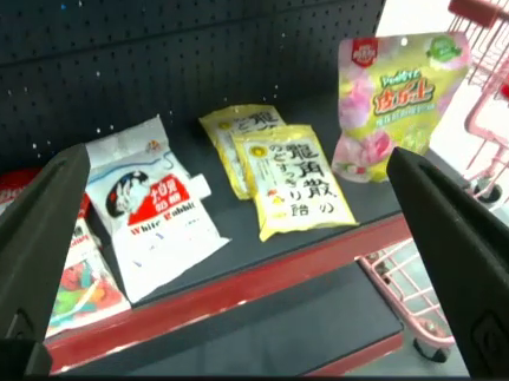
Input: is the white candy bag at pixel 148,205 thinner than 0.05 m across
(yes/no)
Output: No
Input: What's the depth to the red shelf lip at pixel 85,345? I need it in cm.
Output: About 42.7 cm
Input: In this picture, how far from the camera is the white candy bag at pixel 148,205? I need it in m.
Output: About 0.486 m
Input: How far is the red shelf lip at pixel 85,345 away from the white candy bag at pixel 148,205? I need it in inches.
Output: About 6.8 in
